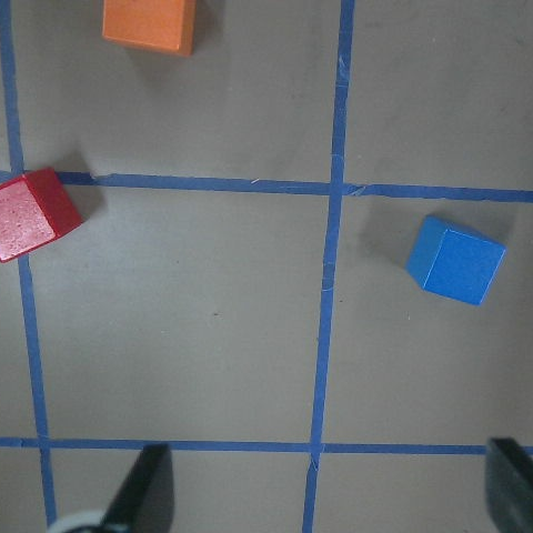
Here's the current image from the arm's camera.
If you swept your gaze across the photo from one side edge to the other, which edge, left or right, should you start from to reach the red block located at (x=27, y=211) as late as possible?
right
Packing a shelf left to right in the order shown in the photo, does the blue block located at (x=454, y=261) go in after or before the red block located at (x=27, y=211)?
after
